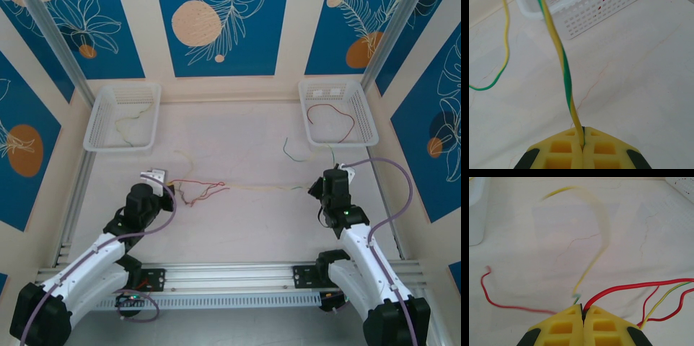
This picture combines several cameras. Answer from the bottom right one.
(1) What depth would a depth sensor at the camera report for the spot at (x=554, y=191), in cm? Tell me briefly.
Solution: Somewhere near 41.5 centimeters.
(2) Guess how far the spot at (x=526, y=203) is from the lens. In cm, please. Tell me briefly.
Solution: Roughly 36.0 centimeters.
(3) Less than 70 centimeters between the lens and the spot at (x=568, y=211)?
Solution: yes
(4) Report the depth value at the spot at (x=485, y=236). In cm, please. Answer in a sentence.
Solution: That's 27.7 centimeters.
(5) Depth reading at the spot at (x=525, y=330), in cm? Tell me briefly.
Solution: About 19.0 centimeters.
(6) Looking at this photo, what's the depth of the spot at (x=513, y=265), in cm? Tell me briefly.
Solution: About 24.8 centimeters from the camera.
